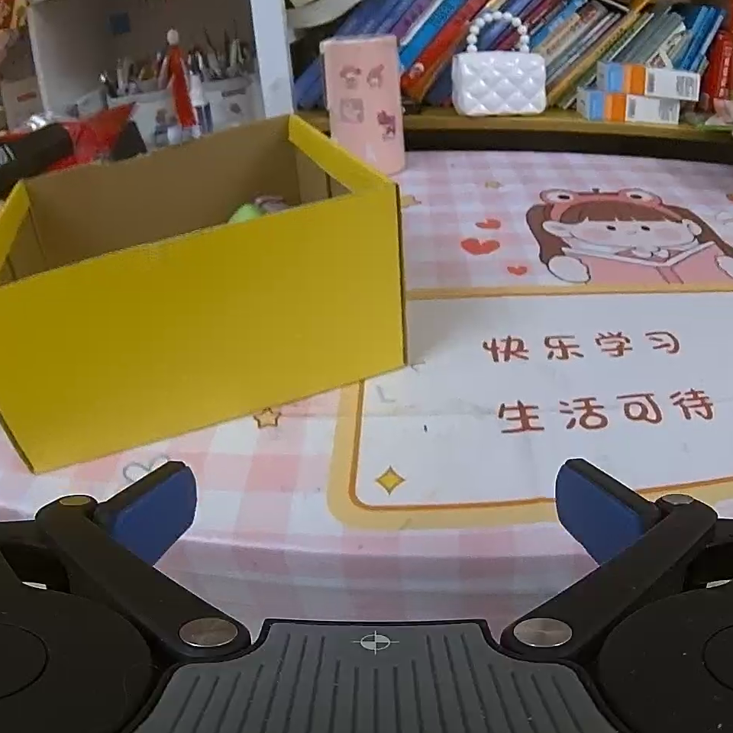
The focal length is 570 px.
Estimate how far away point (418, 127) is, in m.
0.722
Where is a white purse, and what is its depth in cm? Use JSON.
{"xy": [498, 81], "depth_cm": 68.2}
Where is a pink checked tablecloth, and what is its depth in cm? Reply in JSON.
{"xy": [261, 512], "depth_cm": 26.2}
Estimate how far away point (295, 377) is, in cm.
31.9
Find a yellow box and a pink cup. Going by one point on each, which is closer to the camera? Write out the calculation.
Yellow box: pixel (192, 329), depth ≈ 27.7 cm
Pink cup: pixel (364, 104), depth ≈ 58.9 cm
Depths: 27.7 < 58.9
Closer: yellow box
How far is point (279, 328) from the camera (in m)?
0.298
